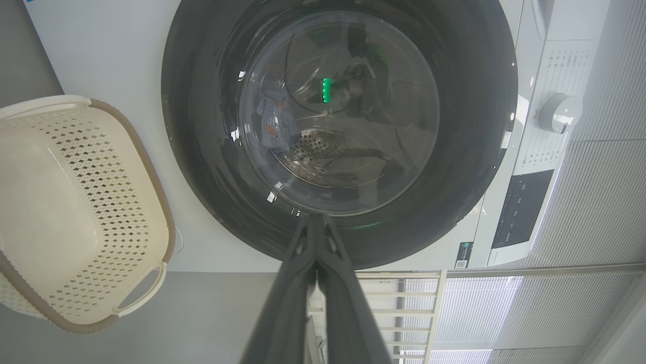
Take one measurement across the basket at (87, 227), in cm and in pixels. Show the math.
Physical size ≈ 30.6 cm
Edges: (87, 99), (87, 332)
Size in pixels = 332 - 99 = 233 px
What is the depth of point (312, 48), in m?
0.341
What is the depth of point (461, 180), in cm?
36.4
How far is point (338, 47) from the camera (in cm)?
33.8
